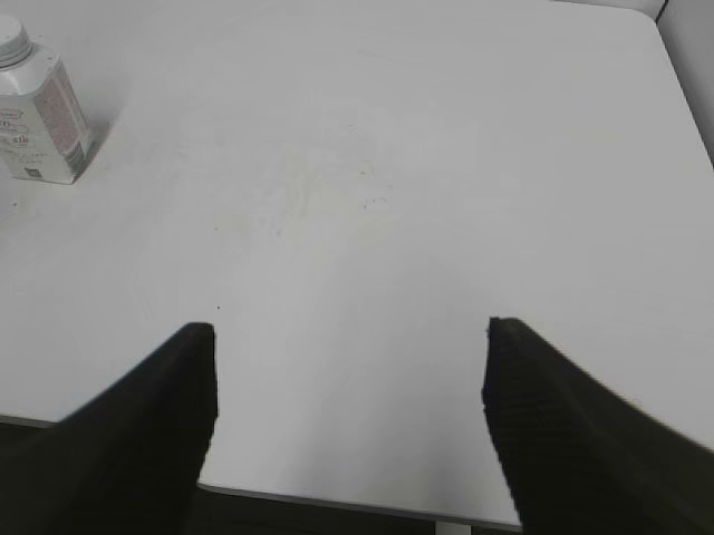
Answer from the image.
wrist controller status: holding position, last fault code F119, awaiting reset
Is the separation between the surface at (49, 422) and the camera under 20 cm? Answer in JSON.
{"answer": false}
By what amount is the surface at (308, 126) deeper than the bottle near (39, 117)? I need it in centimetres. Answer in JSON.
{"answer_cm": 14.1}
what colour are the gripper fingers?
They're black.
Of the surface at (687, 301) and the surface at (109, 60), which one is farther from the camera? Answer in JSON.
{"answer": "surface at (109, 60)"}
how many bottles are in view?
There is one bottle.
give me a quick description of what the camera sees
A mostly empty white tabletop with a white bottle at the upper left and two dark, blurry gripper fingers reaching in from the bottom.
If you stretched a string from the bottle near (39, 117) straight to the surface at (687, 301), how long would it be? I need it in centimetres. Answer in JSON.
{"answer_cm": 48.3}
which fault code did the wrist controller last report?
F119
